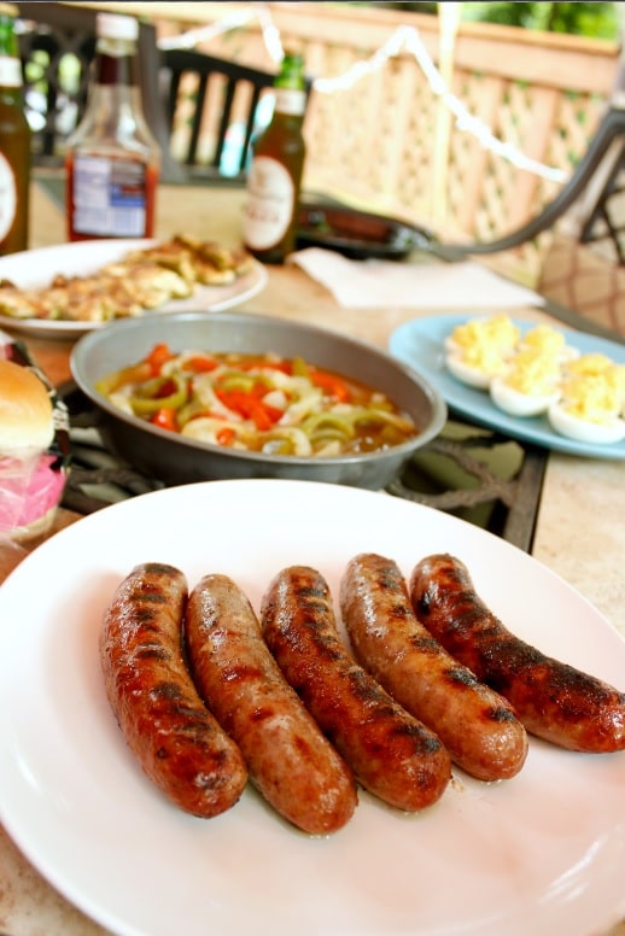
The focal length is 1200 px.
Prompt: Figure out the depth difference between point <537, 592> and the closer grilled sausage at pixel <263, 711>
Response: 8.5 cm

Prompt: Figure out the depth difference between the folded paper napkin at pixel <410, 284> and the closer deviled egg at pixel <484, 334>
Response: 20.0 cm

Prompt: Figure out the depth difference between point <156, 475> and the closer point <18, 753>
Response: 15.4 cm

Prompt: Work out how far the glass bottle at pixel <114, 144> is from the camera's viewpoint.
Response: 98.9 cm

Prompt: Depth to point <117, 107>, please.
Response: 98.5 cm

